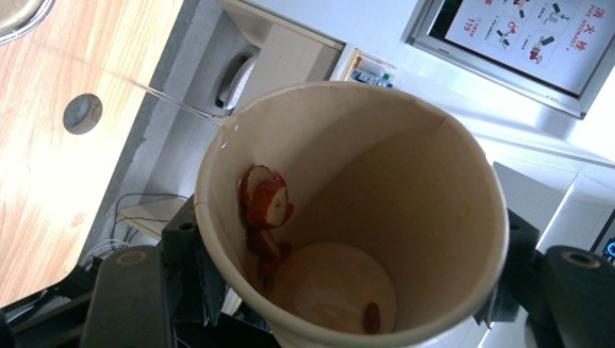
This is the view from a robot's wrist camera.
### What is the distance between the camera and the cup located at <405, 189>, in cm? Just the number.
11.9

### depth from camera for the point at <312, 18>
Use cm. Just the number.
141.3

### What is the depth value of the point at <45, 239>, in cm? Just the number.
38.5

